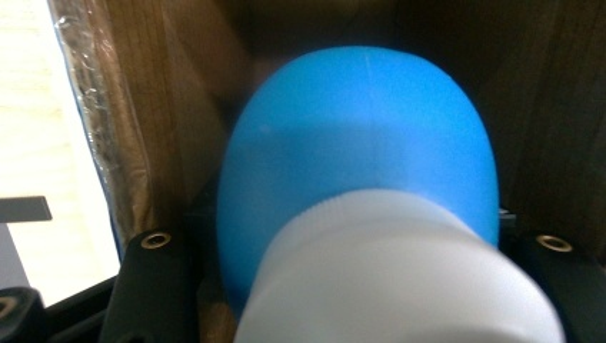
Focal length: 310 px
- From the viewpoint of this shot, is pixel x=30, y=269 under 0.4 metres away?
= yes
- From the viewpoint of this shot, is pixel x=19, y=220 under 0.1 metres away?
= no
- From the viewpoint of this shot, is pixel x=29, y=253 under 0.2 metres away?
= no
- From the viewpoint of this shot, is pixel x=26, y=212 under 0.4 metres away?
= yes
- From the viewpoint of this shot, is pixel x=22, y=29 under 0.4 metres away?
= yes
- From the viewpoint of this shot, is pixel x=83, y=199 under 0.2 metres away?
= no
